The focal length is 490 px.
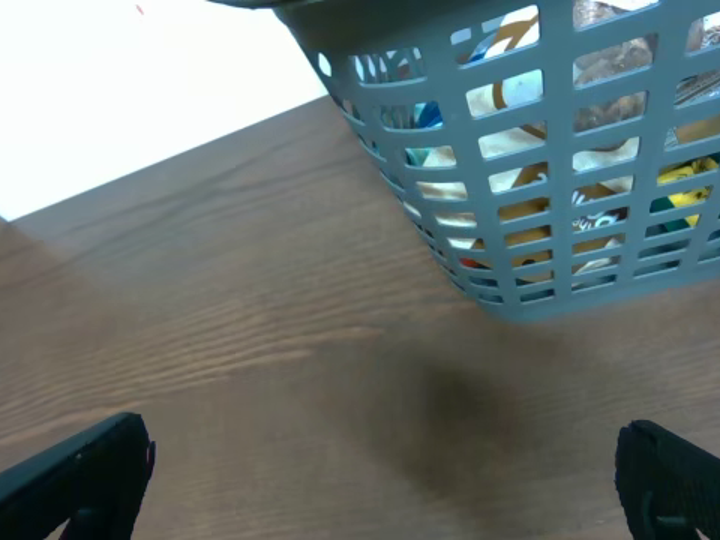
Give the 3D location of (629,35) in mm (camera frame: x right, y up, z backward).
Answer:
(84, 73, -147)

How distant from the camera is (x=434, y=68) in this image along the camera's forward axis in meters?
0.156

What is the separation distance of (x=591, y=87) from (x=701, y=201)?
10.7 centimetres

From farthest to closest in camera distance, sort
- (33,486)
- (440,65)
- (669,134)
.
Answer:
(669,134), (440,65), (33,486)

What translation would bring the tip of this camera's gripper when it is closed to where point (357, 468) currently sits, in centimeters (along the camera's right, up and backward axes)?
(-0.5, -10.0, -23.3)

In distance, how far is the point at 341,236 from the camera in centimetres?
45.9

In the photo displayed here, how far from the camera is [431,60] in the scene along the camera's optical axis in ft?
0.505

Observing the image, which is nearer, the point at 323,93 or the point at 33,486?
the point at 33,486

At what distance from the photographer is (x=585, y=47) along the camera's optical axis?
0.150 m

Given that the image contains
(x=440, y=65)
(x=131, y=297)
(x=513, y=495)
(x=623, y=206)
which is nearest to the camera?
(x=440, y=65)

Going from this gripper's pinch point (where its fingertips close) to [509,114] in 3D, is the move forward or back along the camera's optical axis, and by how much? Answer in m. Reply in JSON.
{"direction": "forward", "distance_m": 0.078}

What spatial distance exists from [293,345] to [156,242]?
0.817 ft

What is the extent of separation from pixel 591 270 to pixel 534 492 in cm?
13.5

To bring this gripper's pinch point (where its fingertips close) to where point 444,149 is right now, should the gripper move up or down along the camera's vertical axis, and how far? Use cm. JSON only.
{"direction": "up", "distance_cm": 8.3}

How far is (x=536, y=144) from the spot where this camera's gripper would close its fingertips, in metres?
0.142

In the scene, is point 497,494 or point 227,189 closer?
point 497,494

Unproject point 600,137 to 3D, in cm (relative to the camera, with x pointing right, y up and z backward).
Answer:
(9.3, 5.1, -18.4)

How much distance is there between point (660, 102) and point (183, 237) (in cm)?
48.1

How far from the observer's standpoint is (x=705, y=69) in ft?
0.519

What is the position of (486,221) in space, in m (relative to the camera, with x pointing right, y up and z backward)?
(0.060, 0.023, -0.227)

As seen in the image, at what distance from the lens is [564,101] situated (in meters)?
0.168

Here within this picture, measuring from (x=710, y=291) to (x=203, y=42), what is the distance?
0.540m

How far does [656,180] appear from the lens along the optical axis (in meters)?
0.208

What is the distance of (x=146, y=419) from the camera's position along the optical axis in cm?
41.9

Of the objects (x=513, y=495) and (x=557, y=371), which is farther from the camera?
(x=557, y=371)

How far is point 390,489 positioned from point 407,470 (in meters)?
0.016

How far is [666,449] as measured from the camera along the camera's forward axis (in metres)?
0.078
